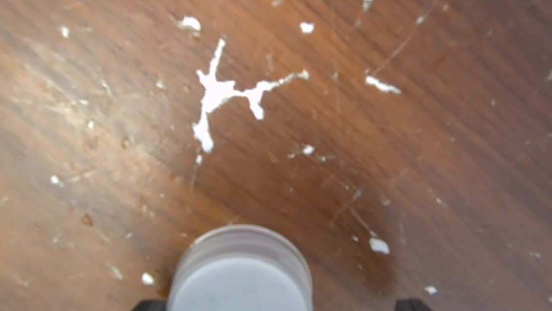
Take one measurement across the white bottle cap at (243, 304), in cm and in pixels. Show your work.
Physical size ≈ 3.8 cm
Edges: (168, 304), (312, 304)
Apparent size = 312 − 168 = 144 px
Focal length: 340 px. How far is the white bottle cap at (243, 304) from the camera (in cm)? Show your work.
Depth = focal length × physical size / apparent size = 340 × 3.8 / 144 = 9.0 cm
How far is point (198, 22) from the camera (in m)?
0.086
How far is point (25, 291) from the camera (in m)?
0.101
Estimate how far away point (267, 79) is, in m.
0.090
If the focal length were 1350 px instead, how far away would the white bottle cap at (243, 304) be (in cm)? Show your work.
Depth = focal length × physical size / apparent size = 1350 × 3.8 / 144 = 35.6 cm
